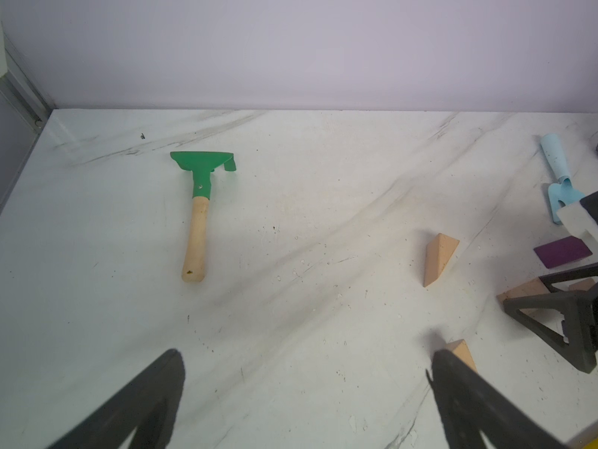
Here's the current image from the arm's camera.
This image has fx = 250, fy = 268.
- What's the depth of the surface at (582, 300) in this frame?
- approx. 21.6cm
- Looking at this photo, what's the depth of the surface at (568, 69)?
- approx. 48.0cm
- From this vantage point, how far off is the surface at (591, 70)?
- approx. 48.8cm
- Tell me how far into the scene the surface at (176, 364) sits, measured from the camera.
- approx. 9.4cm
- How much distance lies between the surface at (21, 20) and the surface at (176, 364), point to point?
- approx. 47.9cm
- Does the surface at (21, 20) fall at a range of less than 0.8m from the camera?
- yes
